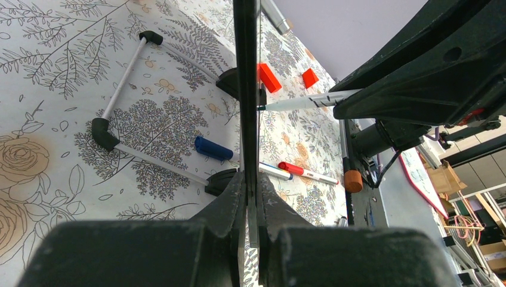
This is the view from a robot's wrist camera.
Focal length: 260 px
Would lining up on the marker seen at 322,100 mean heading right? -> Yep.
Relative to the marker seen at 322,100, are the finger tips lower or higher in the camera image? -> Lower.
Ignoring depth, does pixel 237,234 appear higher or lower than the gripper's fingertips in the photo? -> Lower.
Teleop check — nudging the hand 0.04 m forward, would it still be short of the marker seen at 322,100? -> Yep.
